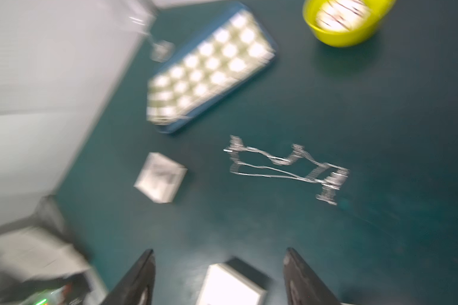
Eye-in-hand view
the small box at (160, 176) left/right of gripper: left
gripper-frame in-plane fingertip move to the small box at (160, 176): left by 0.109 meters, down by 0.136 meters
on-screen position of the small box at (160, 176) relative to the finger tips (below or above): above
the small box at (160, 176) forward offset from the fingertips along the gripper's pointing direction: 0.265 meters
